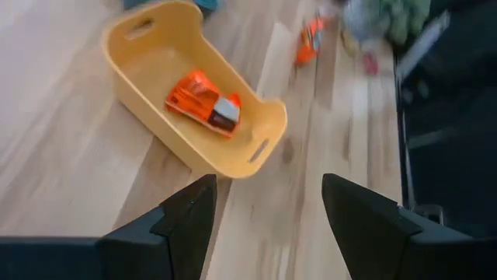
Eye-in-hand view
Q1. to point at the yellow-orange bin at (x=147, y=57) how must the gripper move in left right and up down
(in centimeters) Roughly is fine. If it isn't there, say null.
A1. left: 11 centimeters / up: 5 centimeters

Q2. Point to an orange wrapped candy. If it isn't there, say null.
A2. (x=205, y=105)

